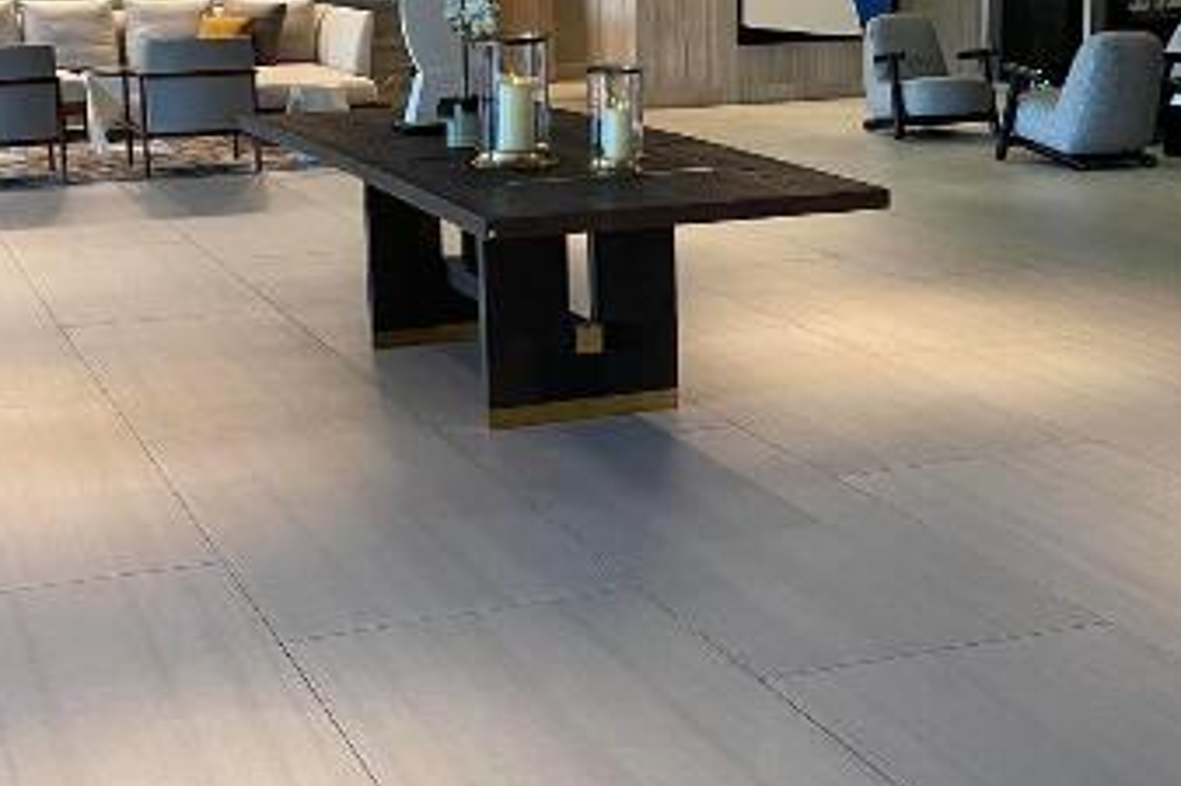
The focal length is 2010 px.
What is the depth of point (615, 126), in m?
5.654
